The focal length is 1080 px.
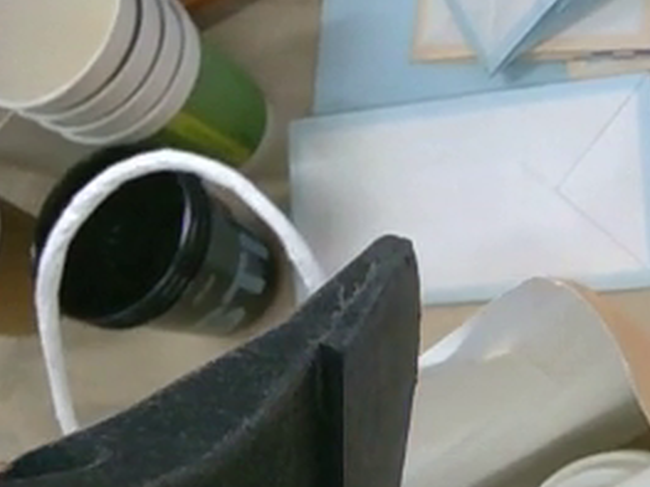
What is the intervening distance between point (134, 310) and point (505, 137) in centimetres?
20.0

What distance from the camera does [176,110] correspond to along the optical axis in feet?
1.87

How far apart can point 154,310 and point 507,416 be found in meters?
0.24

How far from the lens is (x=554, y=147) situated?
21.52 inches

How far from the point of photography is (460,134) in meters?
0.57

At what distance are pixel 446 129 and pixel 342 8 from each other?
0.12m

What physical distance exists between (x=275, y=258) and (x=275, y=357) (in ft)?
1.69

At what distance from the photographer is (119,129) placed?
1.834ft

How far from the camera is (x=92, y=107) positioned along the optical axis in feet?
1.76

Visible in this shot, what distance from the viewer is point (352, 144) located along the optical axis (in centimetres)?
60.3

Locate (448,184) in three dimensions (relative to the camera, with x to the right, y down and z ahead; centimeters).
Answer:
(6.6, -3.1, 57.4)

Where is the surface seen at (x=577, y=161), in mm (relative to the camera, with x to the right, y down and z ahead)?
(129, -41, 540)

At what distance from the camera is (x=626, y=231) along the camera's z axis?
1.729 feet

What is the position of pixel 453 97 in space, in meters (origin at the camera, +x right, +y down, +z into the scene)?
(0.072, -0.082, 0.601)

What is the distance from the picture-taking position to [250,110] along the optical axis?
2.073ft

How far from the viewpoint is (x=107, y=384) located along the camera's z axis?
664 mm
